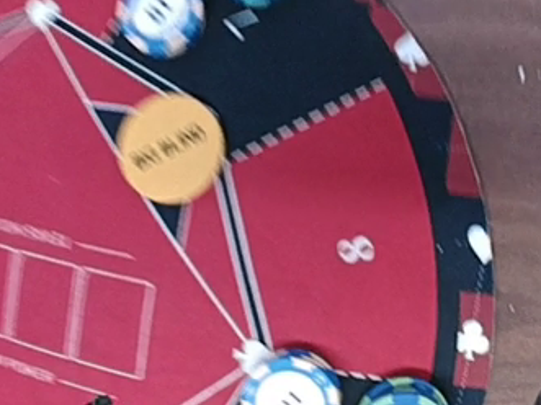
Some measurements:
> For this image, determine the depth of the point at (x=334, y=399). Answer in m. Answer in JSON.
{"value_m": 0.221}
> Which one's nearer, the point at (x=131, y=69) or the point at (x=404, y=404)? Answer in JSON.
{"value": "point at (x=404, y=404)"}
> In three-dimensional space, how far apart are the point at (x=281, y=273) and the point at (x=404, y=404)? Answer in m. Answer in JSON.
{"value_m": 0.076}
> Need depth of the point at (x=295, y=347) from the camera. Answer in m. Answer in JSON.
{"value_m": 0.235}
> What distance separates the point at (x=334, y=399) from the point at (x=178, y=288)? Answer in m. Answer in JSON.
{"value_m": 0.083}
